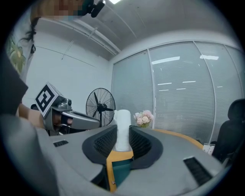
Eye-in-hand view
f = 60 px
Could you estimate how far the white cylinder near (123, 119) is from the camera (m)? 0.119m
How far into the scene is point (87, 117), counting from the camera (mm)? 141mm
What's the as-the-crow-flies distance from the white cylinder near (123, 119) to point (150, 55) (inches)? 60.2in
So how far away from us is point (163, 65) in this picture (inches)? 34.6in
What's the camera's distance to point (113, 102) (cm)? 105.3cm
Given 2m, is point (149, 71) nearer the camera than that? yes
